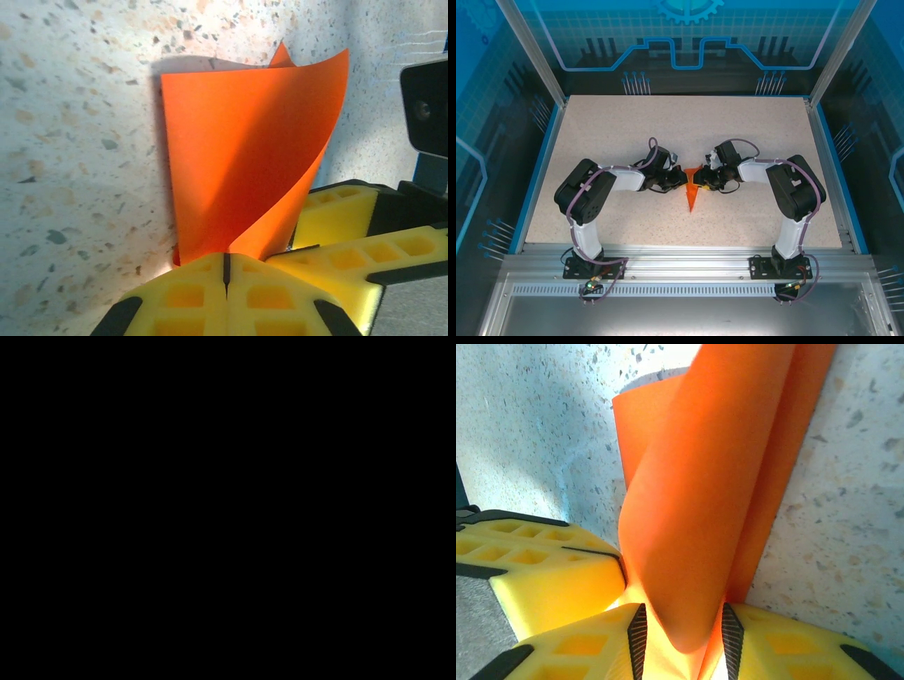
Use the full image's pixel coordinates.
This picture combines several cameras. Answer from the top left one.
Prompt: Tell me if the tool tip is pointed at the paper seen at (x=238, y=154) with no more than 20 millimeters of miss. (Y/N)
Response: N

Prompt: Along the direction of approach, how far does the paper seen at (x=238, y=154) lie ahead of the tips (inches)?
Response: 1.1

